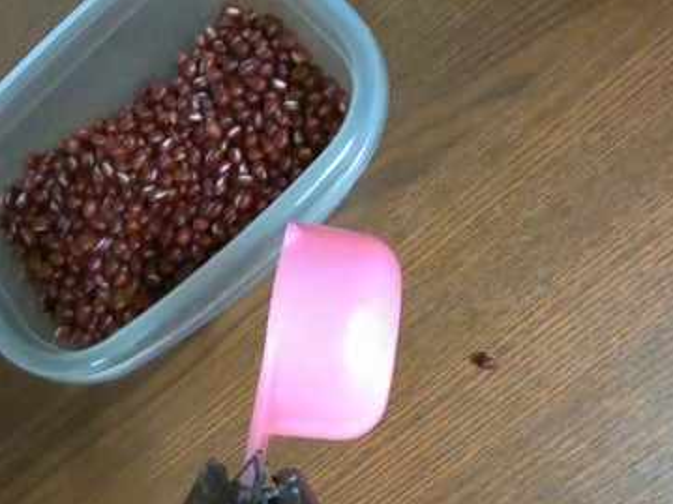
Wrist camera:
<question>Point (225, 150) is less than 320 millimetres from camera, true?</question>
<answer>Yes.</answer>
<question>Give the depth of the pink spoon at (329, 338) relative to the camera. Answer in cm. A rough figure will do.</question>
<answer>12 centimetres.</answer>
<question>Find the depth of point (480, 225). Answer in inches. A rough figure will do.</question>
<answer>10 inches.</answer>
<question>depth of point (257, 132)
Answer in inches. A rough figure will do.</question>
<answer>9 inches.</answer>
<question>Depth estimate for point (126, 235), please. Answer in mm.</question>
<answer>227 millimetres.</answer>
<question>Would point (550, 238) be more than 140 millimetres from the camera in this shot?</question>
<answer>Yes.</answer>
